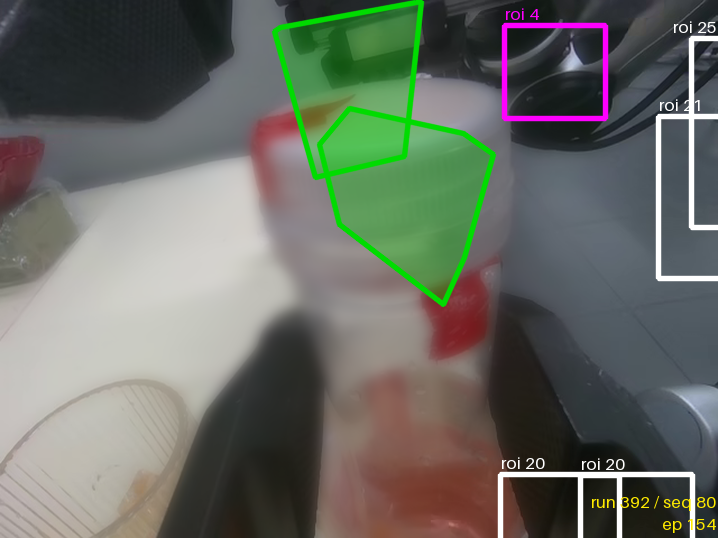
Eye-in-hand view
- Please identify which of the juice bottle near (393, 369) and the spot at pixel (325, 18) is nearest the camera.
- The juice bottle near (393, 369)
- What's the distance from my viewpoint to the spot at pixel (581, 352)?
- 6.4 cm
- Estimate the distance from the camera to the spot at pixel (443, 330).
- 6.5 cm
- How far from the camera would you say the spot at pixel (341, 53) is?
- 12.0 cm
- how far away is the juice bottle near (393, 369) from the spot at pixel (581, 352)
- 2.8 cm
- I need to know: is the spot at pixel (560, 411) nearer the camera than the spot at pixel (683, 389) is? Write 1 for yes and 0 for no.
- 1
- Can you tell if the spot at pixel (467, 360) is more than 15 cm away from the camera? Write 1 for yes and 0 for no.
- 0
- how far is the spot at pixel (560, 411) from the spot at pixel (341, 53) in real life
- 10.4 cm
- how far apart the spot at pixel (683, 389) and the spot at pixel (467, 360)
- 35.7 cm
